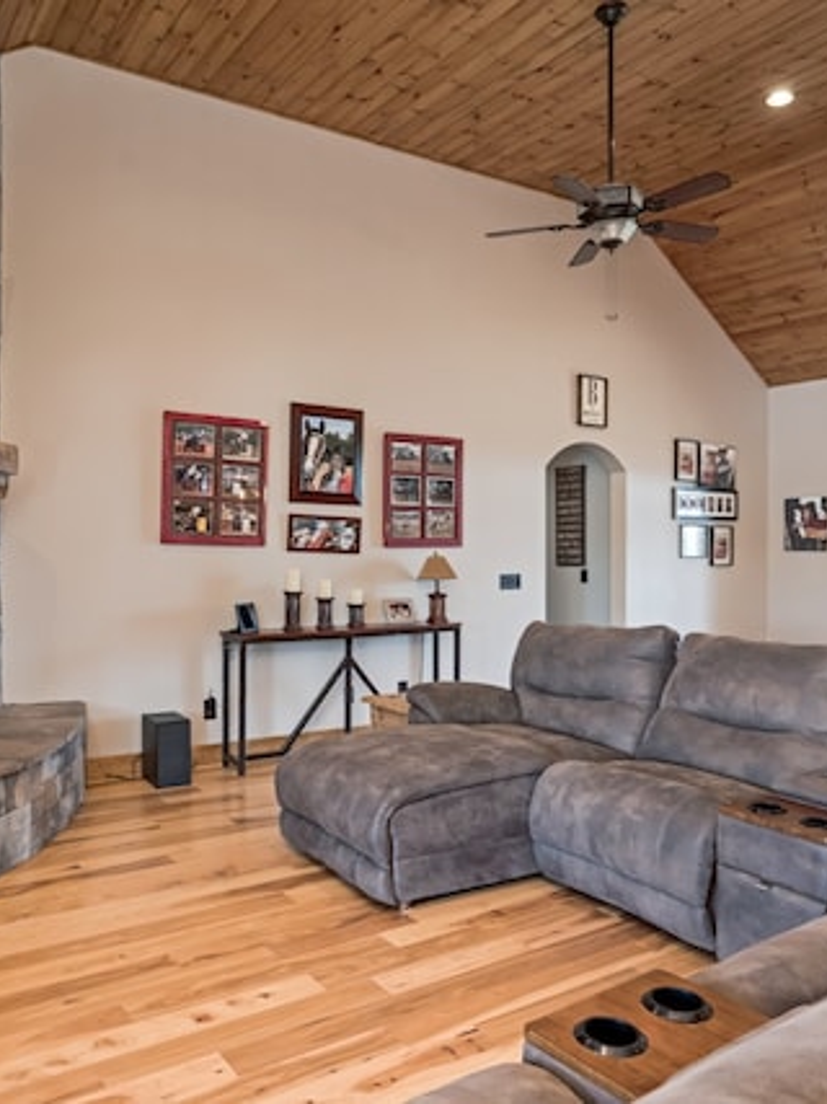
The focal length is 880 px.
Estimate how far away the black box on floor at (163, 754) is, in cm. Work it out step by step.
Edge pixels: (166, 712), (166, 788)
True size ~ 40.3 cm
Apparent size = 788 - 712 = 76 px
Depth = focal length * true size / apparent size = 880 * 40.3 / 76 = 466.6 cm
